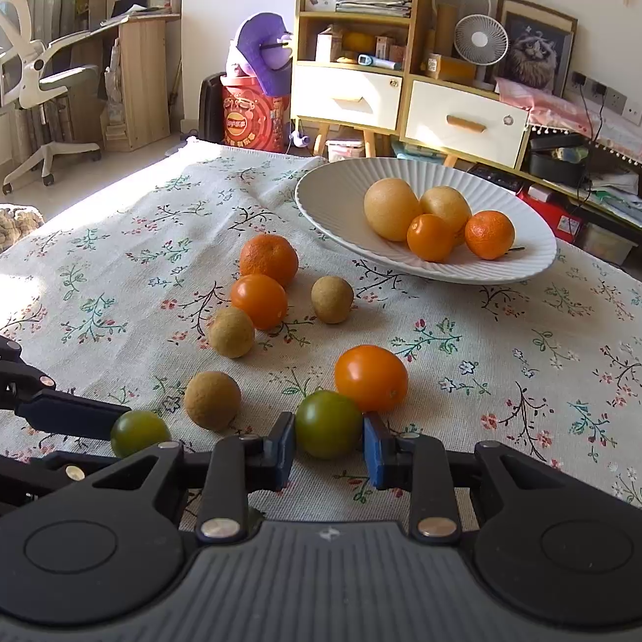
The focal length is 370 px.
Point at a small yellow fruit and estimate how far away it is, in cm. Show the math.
Pixel: (332, 293)
Edge pixels: (332, 276), (332, 323)
Size in the image = 323 - 276 = 47 px
Real size ~ 2.8 cm
Distance = focal length * real size / size in the image = 370 * 2.8 / 47 = 22.0 cm
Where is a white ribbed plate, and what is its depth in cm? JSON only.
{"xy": [329, 194], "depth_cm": 28.3}
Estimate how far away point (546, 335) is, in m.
0.22
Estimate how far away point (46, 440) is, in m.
0.14
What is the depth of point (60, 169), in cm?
131.8
